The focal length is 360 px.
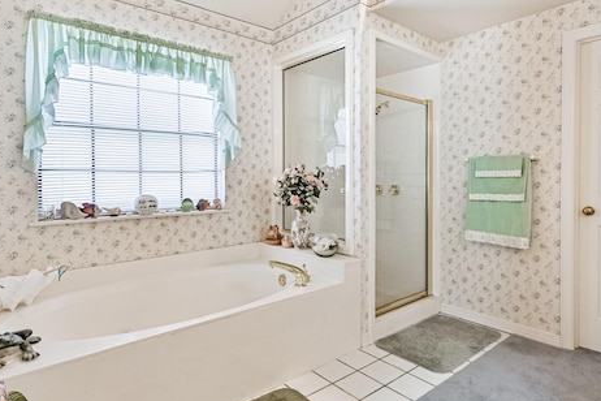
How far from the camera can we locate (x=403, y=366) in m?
2.31

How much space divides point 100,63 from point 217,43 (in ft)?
3.02

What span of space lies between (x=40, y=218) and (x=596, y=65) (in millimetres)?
3718

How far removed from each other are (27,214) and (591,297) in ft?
12.0

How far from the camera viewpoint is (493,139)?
2746mm

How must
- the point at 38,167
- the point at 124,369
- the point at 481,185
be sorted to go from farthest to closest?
the point at 481,185 > the point at 38,167 > the point at 124,369

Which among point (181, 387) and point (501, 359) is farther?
point (501, 359)

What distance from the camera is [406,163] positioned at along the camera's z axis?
3.07 meters

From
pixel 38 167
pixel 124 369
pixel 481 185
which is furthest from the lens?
pixel 481 185

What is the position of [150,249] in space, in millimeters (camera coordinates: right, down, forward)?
(-1100, 347, 2715)

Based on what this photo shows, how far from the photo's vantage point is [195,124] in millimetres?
2898

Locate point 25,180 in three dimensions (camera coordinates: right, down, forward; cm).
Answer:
(-167, -13, 224)

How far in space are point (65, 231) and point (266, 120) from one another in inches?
68.2

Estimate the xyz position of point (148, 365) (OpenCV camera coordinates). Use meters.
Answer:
(-0.67, 0.72, 1.68)

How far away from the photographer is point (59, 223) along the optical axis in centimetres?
233

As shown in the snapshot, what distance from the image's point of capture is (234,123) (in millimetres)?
2936

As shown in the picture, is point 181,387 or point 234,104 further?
point 234,104

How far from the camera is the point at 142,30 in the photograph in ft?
8.42

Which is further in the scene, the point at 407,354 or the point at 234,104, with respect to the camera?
the point at 234,104

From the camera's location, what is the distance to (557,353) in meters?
2.39

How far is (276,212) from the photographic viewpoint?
10.9 ft

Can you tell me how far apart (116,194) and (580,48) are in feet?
11.0

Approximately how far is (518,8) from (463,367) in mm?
2432
